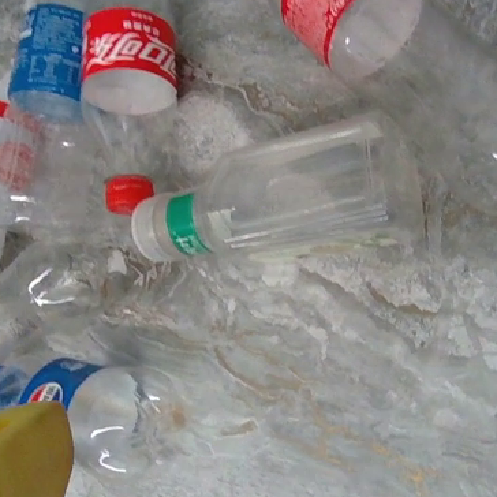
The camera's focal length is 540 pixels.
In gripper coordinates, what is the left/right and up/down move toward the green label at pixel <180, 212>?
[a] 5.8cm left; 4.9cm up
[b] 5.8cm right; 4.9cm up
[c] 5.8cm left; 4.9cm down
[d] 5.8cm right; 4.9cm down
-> c
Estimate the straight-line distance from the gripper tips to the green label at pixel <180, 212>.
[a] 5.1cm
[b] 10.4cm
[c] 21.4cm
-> c
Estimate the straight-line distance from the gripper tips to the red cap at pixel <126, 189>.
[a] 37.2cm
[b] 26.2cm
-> b
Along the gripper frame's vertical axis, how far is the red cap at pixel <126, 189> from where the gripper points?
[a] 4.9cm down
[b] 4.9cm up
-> a
